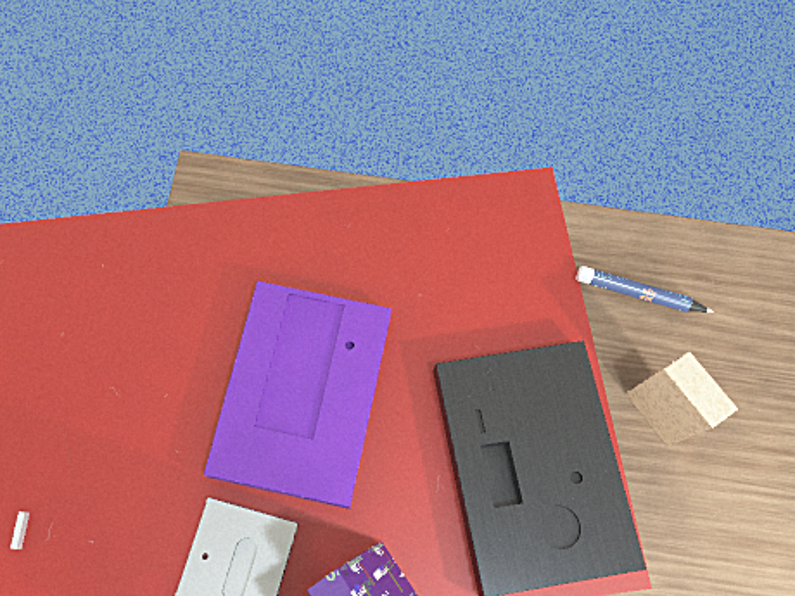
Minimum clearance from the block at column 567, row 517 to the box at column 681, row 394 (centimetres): 3
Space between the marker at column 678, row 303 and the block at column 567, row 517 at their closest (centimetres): 6
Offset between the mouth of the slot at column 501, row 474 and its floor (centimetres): 2
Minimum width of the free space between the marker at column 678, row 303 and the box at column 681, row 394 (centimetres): 7
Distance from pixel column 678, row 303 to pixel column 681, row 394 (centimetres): 13
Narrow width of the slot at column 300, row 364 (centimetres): 5
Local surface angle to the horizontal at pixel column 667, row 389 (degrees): 89
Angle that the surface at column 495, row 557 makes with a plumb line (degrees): 90
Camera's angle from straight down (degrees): 21
